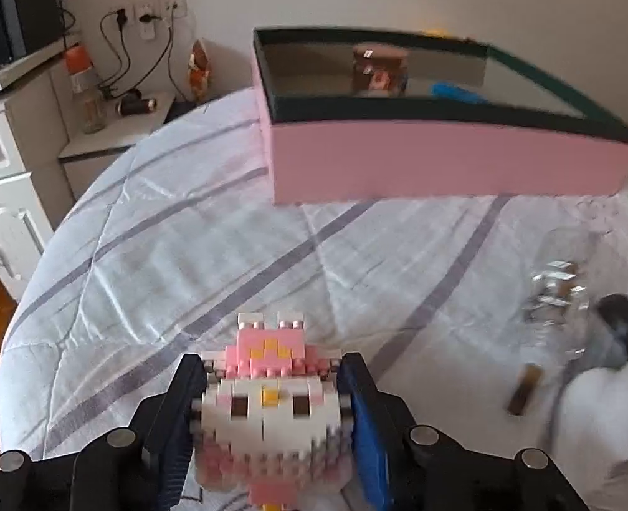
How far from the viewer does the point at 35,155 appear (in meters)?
0.74

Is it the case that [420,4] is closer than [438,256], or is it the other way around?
[438,256]

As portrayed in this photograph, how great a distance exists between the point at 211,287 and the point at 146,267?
0.03 m

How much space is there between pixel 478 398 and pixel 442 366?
0.060ft

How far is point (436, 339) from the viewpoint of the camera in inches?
5.45

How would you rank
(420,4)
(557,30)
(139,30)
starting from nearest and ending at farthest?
(139,30) → (420,4) → (557,30)

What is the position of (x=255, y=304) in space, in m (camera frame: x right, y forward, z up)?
(-0.022, 0.147, -0.019)

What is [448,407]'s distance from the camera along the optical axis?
0.12 metres

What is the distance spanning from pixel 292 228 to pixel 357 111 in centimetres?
6.6

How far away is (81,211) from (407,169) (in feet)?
0.61

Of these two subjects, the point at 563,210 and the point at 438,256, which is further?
the point at 563,210

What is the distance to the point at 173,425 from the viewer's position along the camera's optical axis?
7.6 centimetres

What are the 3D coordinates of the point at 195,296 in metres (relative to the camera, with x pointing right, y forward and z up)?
(-0.047, 0.147, -0.016)

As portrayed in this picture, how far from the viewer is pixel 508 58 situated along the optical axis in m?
0.35

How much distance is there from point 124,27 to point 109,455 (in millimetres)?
1308

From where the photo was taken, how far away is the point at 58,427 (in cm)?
9.9

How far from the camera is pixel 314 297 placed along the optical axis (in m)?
0.15

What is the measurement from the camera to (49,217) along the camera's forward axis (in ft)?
2.67

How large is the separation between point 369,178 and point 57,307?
16.6cm

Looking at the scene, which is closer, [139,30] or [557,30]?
[139,30]

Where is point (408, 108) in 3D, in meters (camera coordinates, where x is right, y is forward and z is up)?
(0.049, 0.180, 0.073)

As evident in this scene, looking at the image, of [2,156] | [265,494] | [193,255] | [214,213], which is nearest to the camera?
[265,494]

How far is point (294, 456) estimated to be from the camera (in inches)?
3.17
